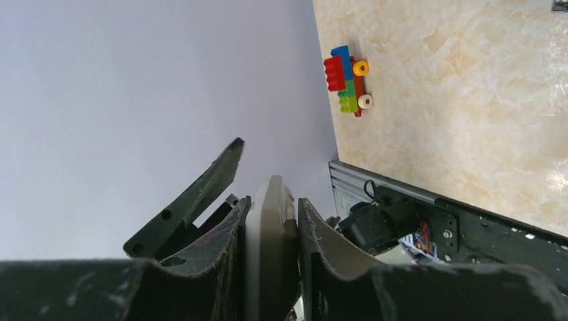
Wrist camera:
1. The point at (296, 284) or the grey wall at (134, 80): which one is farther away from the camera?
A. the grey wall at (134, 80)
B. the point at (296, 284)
A
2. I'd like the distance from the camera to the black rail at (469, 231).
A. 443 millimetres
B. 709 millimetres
A
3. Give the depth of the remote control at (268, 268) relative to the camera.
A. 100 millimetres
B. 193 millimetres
A
